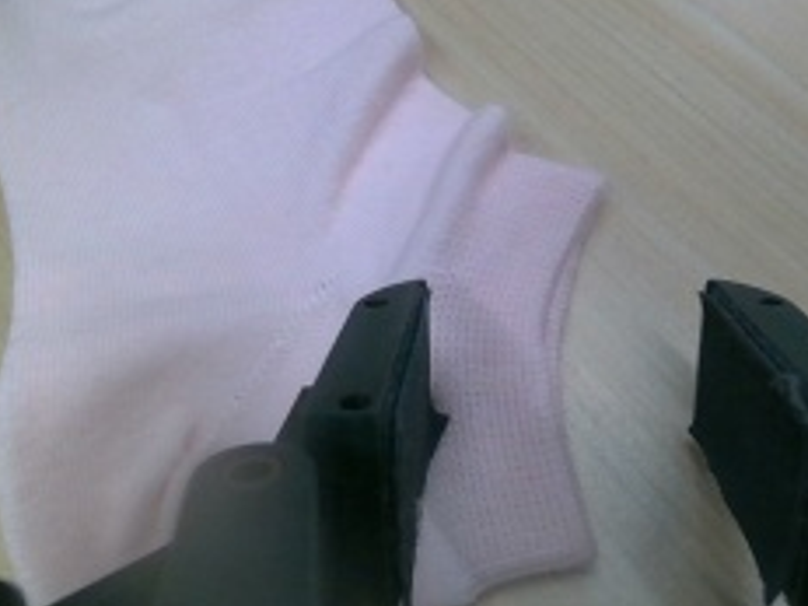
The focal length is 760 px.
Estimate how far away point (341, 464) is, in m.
0.070
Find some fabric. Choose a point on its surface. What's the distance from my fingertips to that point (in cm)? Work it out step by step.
Where the fingertips would meet: pixel (559, 341), depth ≈ 11.2 cm
Fabric: pixel (246, 166), depth ≈ 13.7 cm
Ahead = object depth − fingertip depth = 13.7 − 11.2 = 2.5 cm
Right of the fingertips ≈ -5.4 cm
Down from the fingertips ≈ -3.0 cm
Straight-line distance = √(ahead² + right² + down²) = √(2.5² + (-5.4)² + (-3.0)²) = 6.7 cm
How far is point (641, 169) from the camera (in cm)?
13.4
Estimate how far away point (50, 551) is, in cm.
10.6
